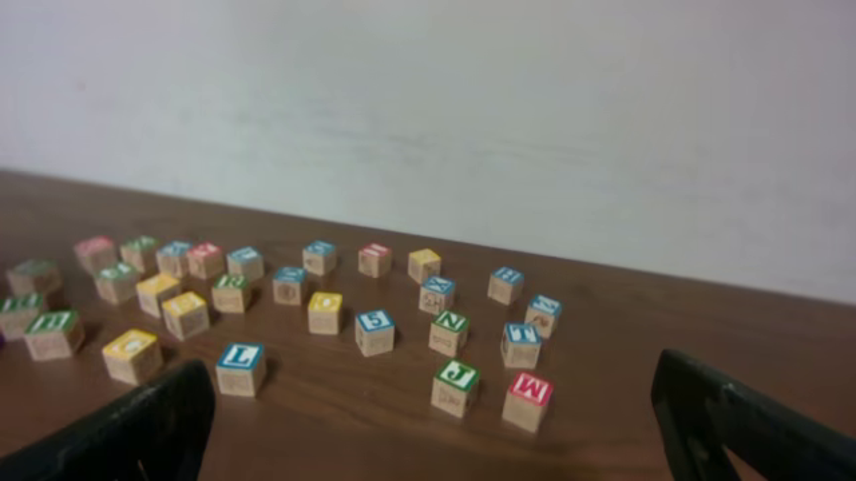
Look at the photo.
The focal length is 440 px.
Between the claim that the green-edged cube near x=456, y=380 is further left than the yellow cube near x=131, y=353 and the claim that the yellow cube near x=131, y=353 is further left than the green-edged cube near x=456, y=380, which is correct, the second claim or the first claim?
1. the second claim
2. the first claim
1
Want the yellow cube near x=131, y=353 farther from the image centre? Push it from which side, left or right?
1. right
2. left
1
